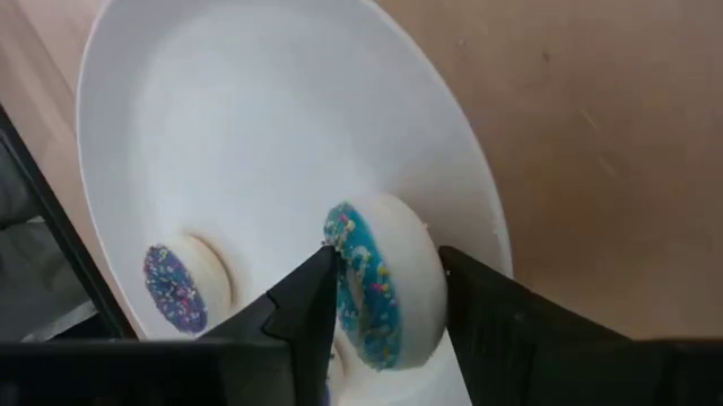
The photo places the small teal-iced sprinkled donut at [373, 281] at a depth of 8.9cm.
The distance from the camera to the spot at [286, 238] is 13.7cm.
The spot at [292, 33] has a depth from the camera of 11.2cm.
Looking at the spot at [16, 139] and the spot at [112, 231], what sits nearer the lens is the spot at [112, 231].
